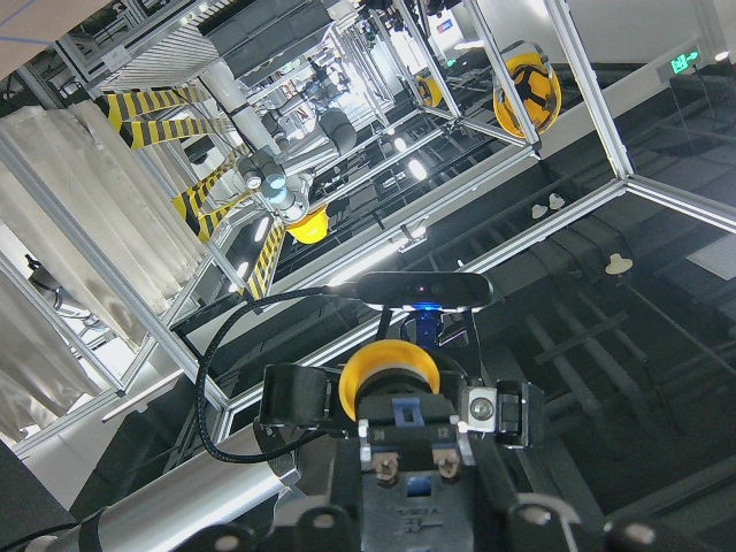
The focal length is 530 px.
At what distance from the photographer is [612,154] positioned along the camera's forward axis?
1216mm

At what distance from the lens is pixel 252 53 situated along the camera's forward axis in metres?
1.81

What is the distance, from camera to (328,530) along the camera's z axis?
0.11 meters

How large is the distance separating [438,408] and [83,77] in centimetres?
190.0

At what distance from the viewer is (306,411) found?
0.23 m

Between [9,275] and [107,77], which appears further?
[9,275]

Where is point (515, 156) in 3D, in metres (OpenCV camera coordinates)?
(0.517, -0.433, 1.905)

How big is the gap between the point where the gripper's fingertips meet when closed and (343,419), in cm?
6.8

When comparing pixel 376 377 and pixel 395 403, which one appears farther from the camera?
pixel 376 377

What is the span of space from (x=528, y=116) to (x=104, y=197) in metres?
2.14

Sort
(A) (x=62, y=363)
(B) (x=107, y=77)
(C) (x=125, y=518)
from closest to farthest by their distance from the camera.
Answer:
(C) (x=125, y=518) → (B) (x=107, y=77) → (A) (x=62, y=363)

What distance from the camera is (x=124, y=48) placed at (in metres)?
1.64

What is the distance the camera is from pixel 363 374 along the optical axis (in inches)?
8.35

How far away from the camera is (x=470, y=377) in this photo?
28.9 cm

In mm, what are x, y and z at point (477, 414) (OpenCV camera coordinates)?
(46, 58, 228)

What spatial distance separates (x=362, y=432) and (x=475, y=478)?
34mm

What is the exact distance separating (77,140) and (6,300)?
1.07 metres

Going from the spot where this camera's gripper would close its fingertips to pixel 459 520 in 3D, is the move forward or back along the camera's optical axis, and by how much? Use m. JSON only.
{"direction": "back", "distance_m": 0.025}

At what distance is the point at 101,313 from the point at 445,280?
7.554 feet

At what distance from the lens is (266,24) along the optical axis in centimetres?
177.3

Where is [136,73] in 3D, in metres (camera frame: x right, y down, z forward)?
(-0.842, -0.737, 1.910)

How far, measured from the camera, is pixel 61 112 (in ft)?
8.75

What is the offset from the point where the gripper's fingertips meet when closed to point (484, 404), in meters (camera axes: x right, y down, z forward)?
(0.037, -0.003, 0.070)

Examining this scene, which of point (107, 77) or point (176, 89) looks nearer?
point (107, 77)

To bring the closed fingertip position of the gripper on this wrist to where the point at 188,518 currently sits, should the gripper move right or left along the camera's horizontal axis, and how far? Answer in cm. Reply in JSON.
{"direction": "left", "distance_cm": 19.1}

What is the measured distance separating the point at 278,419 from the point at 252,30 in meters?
1.81

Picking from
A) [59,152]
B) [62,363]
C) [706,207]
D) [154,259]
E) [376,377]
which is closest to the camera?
[376,377]
